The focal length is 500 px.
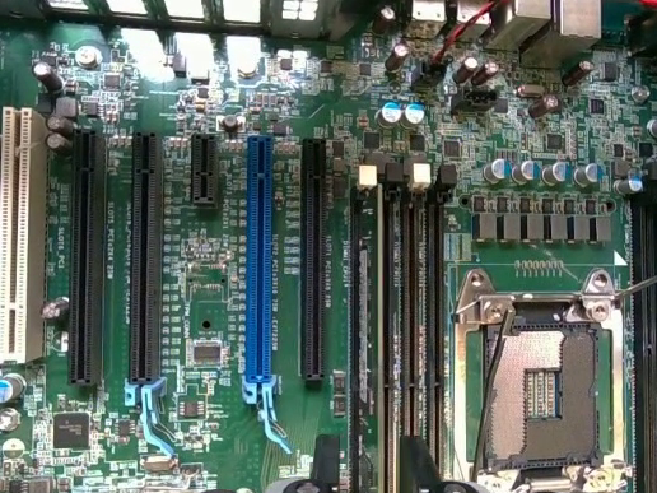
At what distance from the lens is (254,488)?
18.6 centimetres

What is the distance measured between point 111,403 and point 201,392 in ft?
0.106

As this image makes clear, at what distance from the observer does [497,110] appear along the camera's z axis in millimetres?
210

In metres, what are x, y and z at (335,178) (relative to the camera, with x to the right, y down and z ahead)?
(0.003, -0.026, 0.199)

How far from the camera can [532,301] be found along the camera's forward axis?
0.204 meters

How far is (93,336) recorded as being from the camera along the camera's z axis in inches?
6.98

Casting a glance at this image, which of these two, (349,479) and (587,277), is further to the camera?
(587,277)

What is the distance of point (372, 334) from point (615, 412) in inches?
4.41

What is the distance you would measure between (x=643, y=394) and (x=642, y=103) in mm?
127

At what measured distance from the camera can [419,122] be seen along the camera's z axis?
0.198 m

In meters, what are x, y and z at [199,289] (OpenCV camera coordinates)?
(-0.049, 0.016, 0.189)

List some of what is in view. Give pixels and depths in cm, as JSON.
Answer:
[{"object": "processor socket", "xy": [546, 389], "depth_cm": 20.4}, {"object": "ram", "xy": [368, 371], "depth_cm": 19.3}, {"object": "green motherboard", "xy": [220, 269], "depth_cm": 19.0}]

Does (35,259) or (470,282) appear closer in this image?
(35,259)

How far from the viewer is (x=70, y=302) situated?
0.174 m

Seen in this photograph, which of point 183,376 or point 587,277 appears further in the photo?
point 587,277

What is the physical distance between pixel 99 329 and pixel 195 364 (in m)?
0.036

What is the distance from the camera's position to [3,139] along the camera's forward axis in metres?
0.168

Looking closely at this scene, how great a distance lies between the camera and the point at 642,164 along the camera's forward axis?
0.714ft
